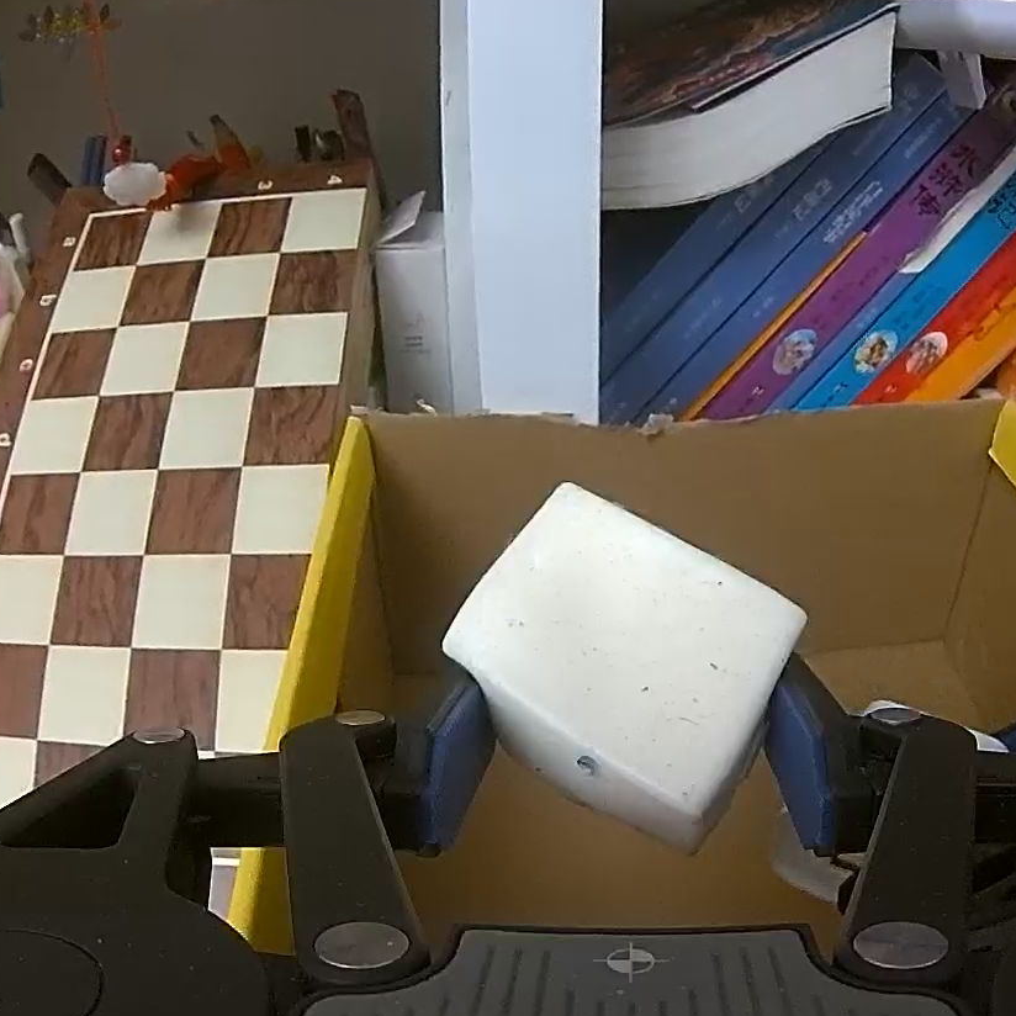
Operator: Quick one: is the white foam block at (622, 656) under 80 mm wide?
(a) Yes
(b) No
Robot: a
Operator: how far away is the cardboard box at (951, 601) from the chessboard at (184, 355)
(a) 588 mm
(b) 2033 mm
(c) 1093 mm
(d) 316 mm
Robot: d
Operator: Out of the white foam block at (622, 656) and the chessboard at (184, 355), which is closer in?
(a) the white foam block
(b) the chessboard
Robot: a
